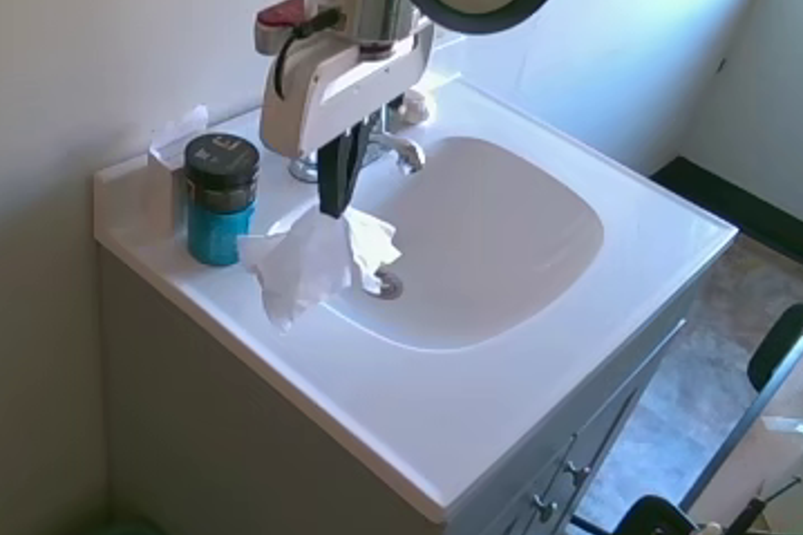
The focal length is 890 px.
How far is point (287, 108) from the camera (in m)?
0.633
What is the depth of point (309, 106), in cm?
63.4
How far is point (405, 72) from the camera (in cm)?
74.5
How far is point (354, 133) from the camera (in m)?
0.730
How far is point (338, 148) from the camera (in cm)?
72.4
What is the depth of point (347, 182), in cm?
76.0
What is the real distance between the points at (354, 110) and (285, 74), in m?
0.094
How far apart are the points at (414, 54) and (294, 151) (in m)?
0.169
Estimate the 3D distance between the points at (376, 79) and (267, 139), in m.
0.114
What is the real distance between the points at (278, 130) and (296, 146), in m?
0.017
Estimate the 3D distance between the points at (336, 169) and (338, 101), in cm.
8.3
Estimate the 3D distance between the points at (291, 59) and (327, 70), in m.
0.031
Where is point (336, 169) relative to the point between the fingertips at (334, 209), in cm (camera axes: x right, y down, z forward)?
0.1, -2.9, -4.5
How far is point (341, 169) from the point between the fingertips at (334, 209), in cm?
5.6
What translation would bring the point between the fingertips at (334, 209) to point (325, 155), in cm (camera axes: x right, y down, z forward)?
-0.8, -4.0, -4.7
